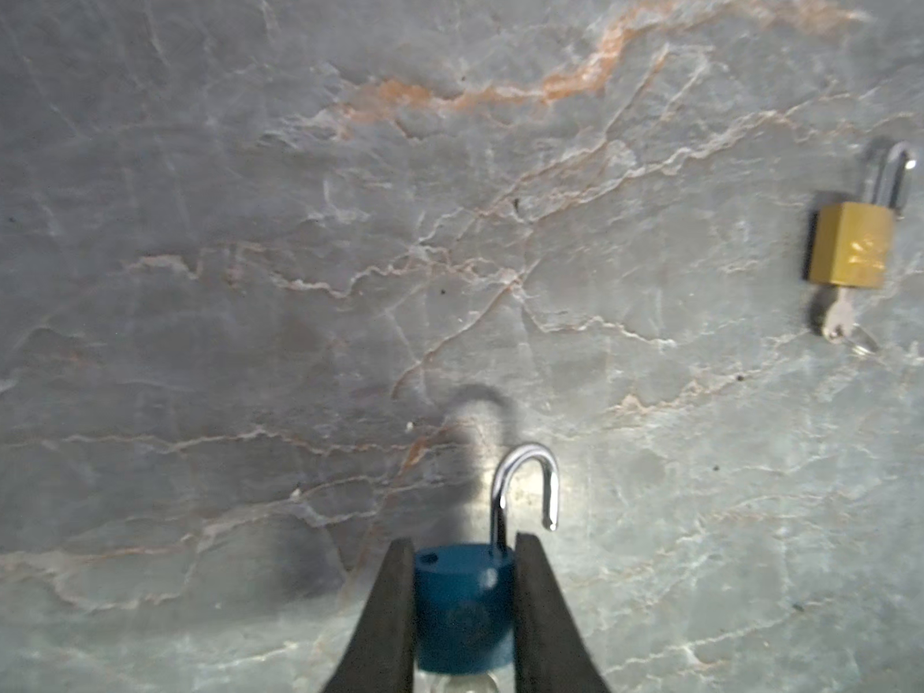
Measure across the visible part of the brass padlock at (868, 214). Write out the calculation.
True size ≈ 2.1 cm
Edge pixels: (832, 205), (894, 221)
Size in the image = √((894 − 832)² + (221 − 205)²) = 64 px
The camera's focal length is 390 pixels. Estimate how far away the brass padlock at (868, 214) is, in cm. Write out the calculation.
Depth = focal length × true size / size in the image = 390 × 2.1 / 64 = 12.8 cm
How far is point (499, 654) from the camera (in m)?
0.08
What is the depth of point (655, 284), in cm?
12.1
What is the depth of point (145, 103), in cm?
8.7
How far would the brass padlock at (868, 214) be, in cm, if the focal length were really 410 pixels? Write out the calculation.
Depth = focal length × true size / size in the image = 410 × 2.1 / 64 = 13.5 cm
